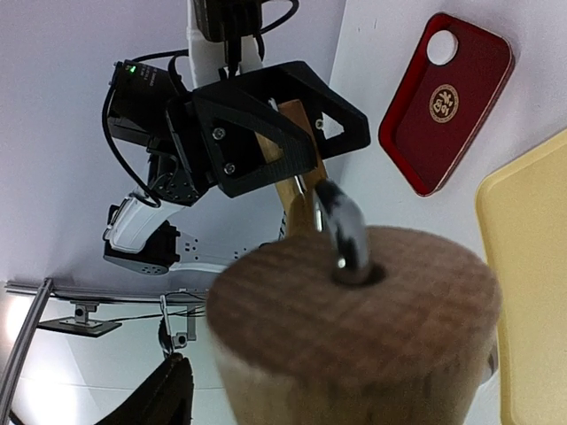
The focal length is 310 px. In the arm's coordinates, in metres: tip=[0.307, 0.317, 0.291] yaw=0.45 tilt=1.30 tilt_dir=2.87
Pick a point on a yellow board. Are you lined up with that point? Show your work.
Yellow board: at (523, 198)
Spot straight below the gripper: right of the picture
Offset right in the picture ≈ -0.042 m
Offset up in the picture ≈ 0.099 m
Picture right, in the arm's axes = (cos(yaw), sin(yaw)) = (cos(0.45), sin(0.45)) = (0.900, 0.435)
Picture up, in the arm's axes = (-sin(yaw), cos(yaw)) = (-0.435, 0.900)
Move = offset right · picture right + offset up · picture up = -0.042 · (0.900, 0.435) + 0.099 · (-0.435, 0.900) = (-0.081, 0.071) m
Goal = tip + move = (0.307, 0.317) + (-0.081, 0.071) = (0.226, 0.388) m
Length of the move = √((-0.081)² + 0.071²) = 0.108 m
Lined up (within 0.02 m)? 0.108 ≥ 0.02, so no
